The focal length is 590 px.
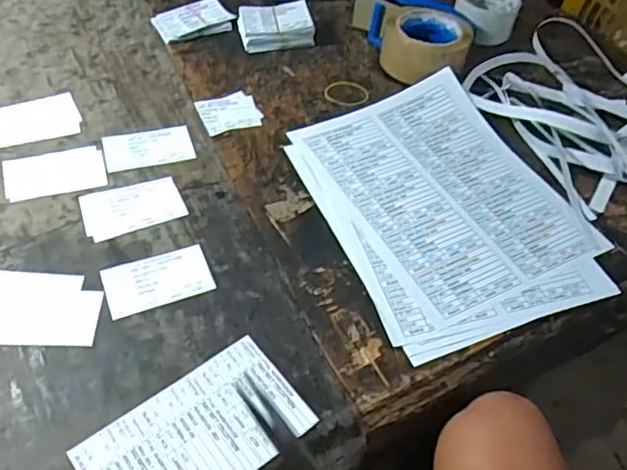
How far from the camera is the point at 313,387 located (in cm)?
45.8

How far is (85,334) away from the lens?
0.470m

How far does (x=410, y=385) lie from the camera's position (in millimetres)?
473

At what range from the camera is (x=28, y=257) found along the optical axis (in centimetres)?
51.2

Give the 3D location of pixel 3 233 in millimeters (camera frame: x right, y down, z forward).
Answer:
(-279, -1, 523)

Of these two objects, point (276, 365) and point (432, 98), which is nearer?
point (276, 365)

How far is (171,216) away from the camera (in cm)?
55.6

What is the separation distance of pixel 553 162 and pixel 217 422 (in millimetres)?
446

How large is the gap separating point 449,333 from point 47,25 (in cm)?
61.1

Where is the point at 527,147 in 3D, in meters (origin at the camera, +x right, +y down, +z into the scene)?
(0.240, -0.098, 0.668)

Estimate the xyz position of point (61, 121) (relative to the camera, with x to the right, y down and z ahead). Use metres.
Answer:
(-0.268, -0.120, 0.622)

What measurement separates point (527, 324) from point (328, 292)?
17.7 cm

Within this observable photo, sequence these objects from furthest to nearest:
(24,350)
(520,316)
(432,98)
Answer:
1. (432,98)
2. (520,316)
3. (24,350)

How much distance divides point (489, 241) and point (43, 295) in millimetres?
407

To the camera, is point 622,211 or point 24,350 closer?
point 24,350

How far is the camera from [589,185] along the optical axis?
631mm

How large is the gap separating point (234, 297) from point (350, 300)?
101 mm

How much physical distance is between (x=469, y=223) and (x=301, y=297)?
19.2cm

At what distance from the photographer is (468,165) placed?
0.639 meters

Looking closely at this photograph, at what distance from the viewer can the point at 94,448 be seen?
0.408 meters

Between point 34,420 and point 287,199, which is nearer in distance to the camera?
point 34,420

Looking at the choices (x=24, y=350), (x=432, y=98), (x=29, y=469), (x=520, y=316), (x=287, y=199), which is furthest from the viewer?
(x=432, y=98)

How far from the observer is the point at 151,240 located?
53.7 centimetres
